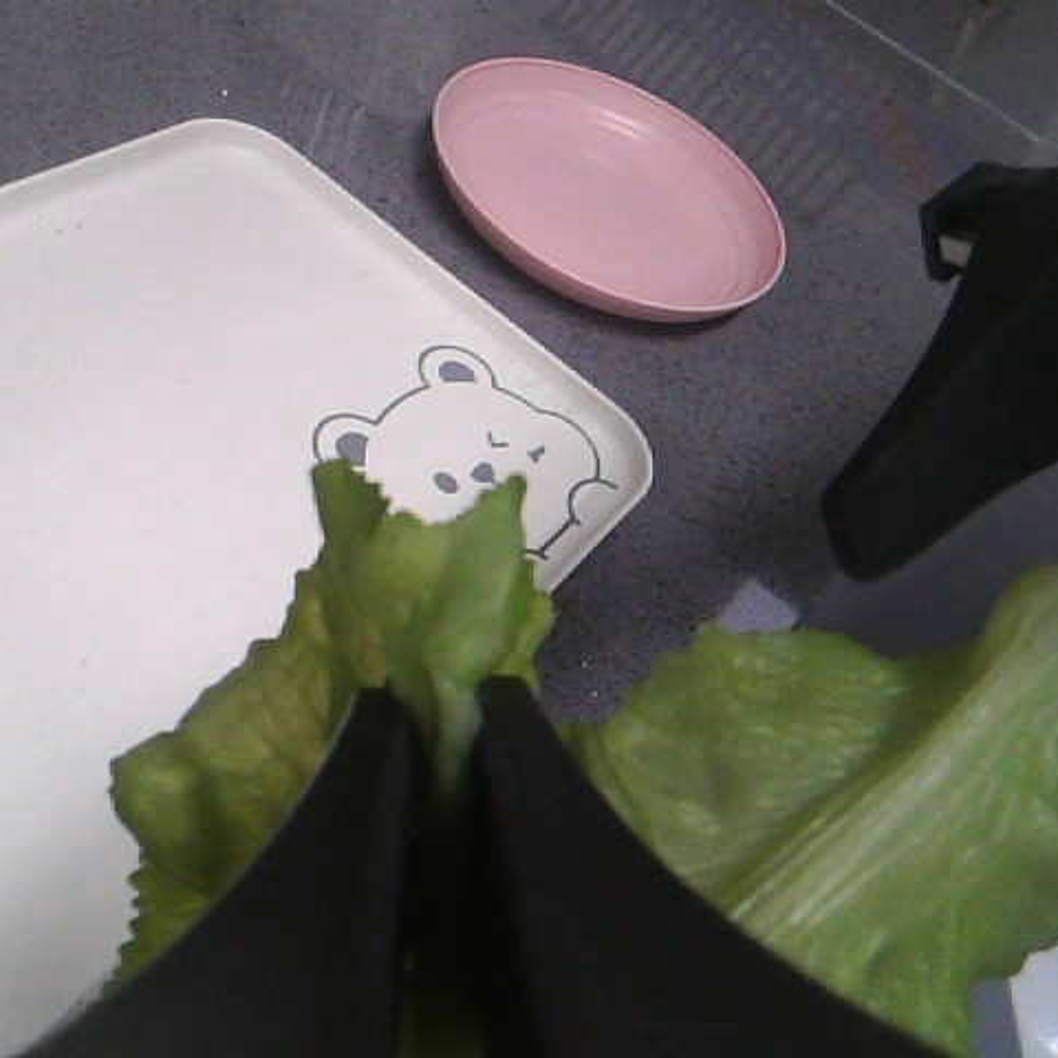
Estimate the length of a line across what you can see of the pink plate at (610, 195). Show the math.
Real size ≈ 19.3 cm
Edges: (435, 107), (776, 278)
Apparent size = sqrt((776 - 435)^2 + (278 - 107)^2) = 381 px
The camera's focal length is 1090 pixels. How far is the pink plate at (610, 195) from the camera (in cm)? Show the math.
Depth = focal length * real size / apparent size = 1090 * 19.3 / 381 = 55.2 cm
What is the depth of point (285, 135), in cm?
54.2
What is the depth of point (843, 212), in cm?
67.3
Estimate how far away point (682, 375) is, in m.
0.521
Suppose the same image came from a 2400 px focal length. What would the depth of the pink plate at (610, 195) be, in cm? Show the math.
Depth = focal length * real size / apparent size = 2400 * 19.3 / 381 = 121.6 cm
